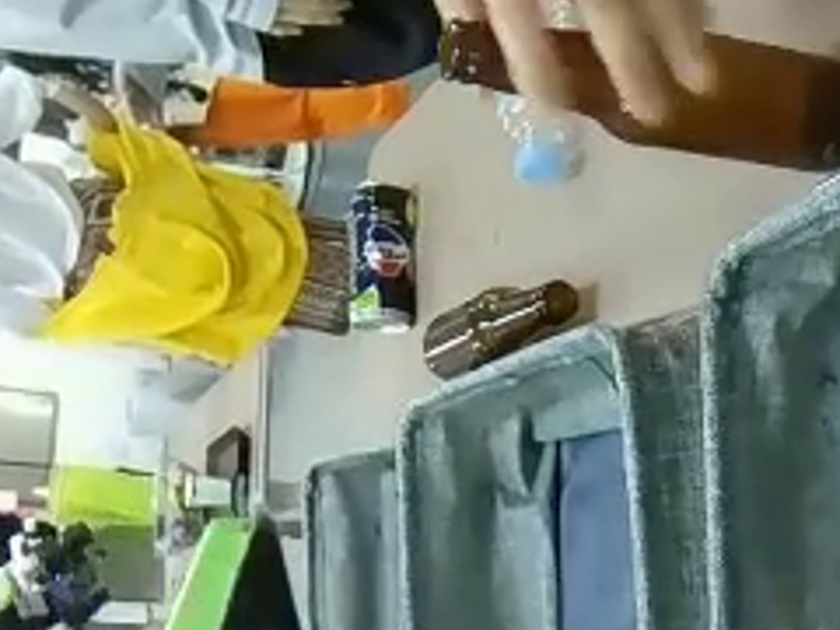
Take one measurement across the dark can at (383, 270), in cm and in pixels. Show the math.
True size ~ 13.3 cm
Endpoints: (383, 187), (383, 330)
Size in the image = 330 - 187 = 143 px
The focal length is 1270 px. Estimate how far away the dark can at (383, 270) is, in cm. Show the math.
Depth = focal length * true size / size in the image = 1270 * 13.3 / 143 = 118.1 cm
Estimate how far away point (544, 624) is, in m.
0.762
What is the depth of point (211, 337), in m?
2.615
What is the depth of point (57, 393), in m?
5.452
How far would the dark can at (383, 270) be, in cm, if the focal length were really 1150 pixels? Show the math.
Depth = focal length * true size / size in the image = 1150 * 13.3 / 143 = 107.0 cm
